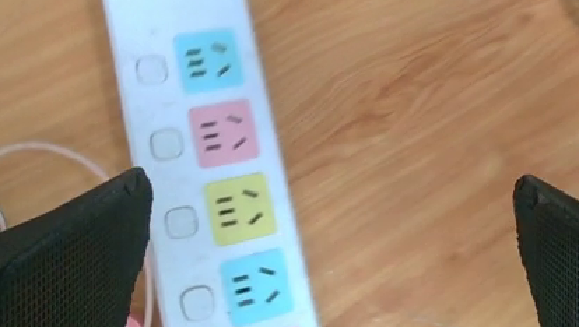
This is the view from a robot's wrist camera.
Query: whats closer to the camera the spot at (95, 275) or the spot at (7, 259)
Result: spot at (7, 259)
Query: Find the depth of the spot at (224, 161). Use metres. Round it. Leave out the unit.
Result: 0.33
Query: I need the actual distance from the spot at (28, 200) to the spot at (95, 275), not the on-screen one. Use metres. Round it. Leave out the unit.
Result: 0.24
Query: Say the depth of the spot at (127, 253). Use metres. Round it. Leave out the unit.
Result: 0.14
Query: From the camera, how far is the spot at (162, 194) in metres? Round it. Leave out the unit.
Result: 0.32
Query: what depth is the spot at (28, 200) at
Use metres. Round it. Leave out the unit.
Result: 0.34
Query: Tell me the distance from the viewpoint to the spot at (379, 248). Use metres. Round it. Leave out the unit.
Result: 0.38
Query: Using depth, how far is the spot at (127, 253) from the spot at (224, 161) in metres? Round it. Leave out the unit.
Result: 0.20
